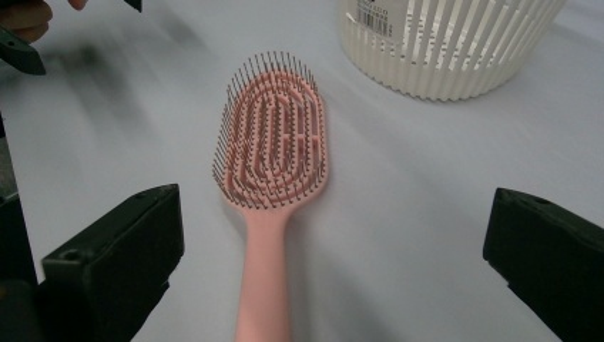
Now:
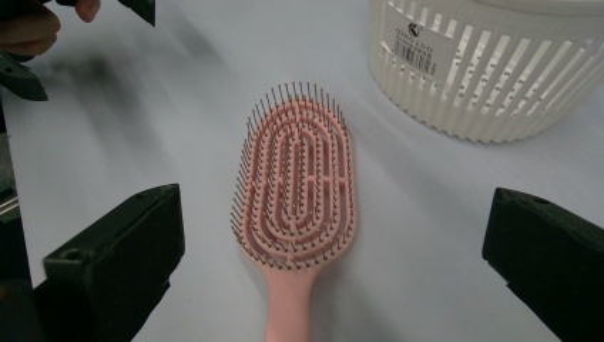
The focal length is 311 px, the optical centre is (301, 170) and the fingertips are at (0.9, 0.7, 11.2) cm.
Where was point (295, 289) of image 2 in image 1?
[271, 225]
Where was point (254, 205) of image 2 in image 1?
[235, 162]
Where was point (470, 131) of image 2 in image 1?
[429, 91]
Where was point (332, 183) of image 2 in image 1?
[305, 139]
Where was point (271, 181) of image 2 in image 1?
[250, 141]
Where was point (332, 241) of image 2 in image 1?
[305, 186]
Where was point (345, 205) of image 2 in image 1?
[317, 157]
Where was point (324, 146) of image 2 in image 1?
[298, 108]
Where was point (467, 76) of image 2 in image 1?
[419, 35]
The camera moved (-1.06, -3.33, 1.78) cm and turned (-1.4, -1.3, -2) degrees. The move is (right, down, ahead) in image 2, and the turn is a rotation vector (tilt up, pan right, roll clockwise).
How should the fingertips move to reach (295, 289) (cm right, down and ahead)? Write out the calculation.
Same point in image 1: (271, 225)
Lens distortion: small
Without the rotation = (271, 225) rotated by (1.4, 1.3, 2) degrees = (276, 216)
Disparity in y = 216 − 289 = -73 px
Pixels from centre = 216 − 170 = 46 px
Depth = (focal length × move down − pixels from centre × move ahead) / disparity = (311 × (-3.33) − 46 × 1.78) / (-73) = (-1035.63 − 81.88) / (-73) = -1117.51 / (-73) = 15.3 cm
Right of the camera = (x − centre x) × depth / focal length = (295 − 301) × 15.3 / 311 = -0.3 cm
Down from the camera = (y − centre y) × depth / focal length = (289 − 170) × 15.3 / 311 = 5.9 cm
Offset = (right, down, depth) − fingertips = (-0.3, 5.9, 15.3) − (0.9, 0.7, 11.2) = (-1.2, 5.2, 4.1) cm
Between the fingers? no
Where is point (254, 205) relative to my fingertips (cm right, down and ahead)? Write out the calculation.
Same point in image 1: (235, 162)
Lens distortion: small
Without the rotation = (235, 162) rotated by (1.4, 1.3, 2) degrees = (243, 152)
Disparity in y = 152 − 205 = -53 px
Pixels from centre = 152 − 170 = -18 px
Depth = (focal length × move down − pixels from centre × move ahead) / disparity = (311 × (-3.33) − (-18) × 1.78) / (-53) = (-1035.63 − (-32.04)) / (-53) = -1003.59 / (-53) = 18.9 cm
Right of the camera = (x − centre x) × depth / focal length = (254 − 301) × 18.9 / 311 = -2.9 cm
Down from the camera = (y − centre y) × depth / focal length = (205 − 170) × 18.9 / 311 = 2.1 cm
Offset = (right, down, depth) − fingertips = (-2.9, 2.1, 18.9) − (0.9, 0.7, 11.2) = (-3.8, 1.4, 7.7) cm
Between the fingers? no
